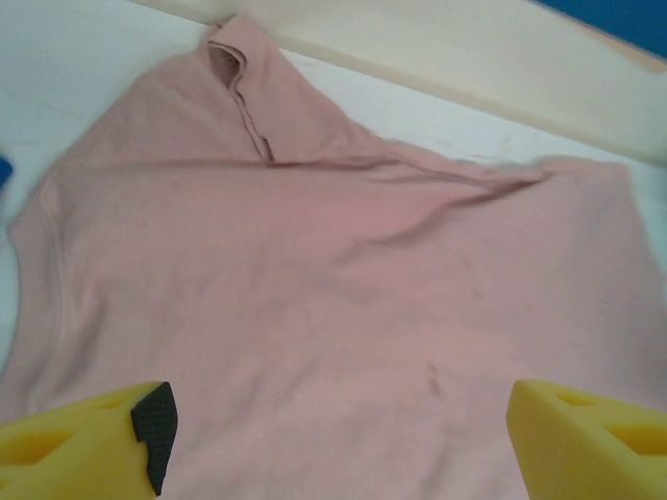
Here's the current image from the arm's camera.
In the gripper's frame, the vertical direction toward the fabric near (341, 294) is down.
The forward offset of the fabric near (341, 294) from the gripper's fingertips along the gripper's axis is 21.8 centimetres.
